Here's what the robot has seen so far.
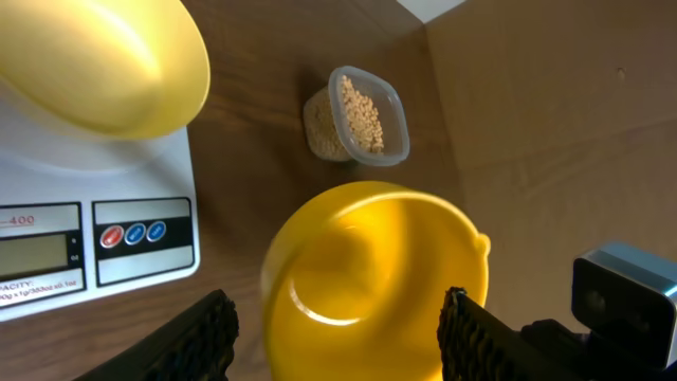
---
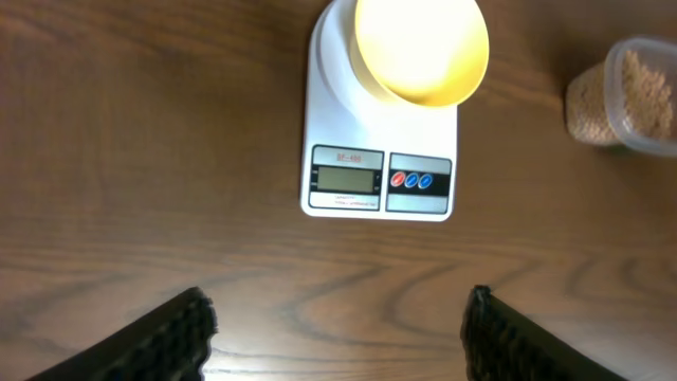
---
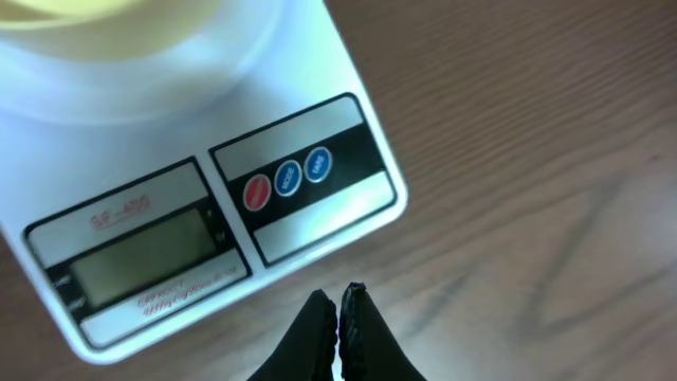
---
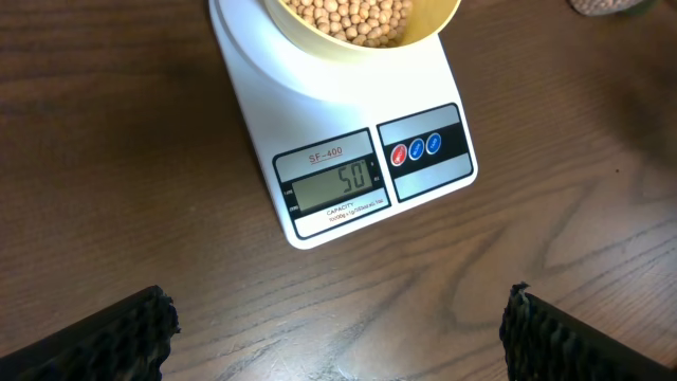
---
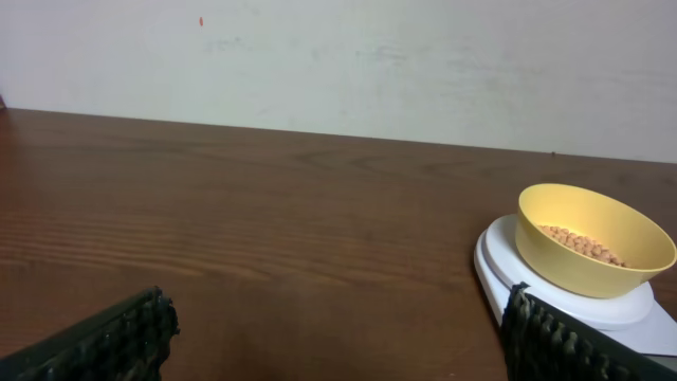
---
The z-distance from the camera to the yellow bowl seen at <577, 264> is 25.9 centimetres.
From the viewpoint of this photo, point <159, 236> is 34.7 centimetres away.
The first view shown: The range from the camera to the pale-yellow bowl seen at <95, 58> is 22.0 centimetres.
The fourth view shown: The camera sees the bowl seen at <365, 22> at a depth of 20.2 centimetres.
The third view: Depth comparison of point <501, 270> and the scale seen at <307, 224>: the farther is point <501, 270>.
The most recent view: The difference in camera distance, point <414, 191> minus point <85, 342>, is 40.3 centimetres.
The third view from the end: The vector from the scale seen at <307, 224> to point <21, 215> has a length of 10.7 centimetres.
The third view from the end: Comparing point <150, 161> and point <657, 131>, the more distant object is point <657, 131>.
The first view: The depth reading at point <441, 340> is 9.8 centimetres.
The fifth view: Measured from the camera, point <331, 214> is 41.0 centimetres away.
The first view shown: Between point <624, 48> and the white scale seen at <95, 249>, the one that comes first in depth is the white scale seen at <95, 249>.
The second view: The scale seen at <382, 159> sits 31.7 centimetres from the camera.
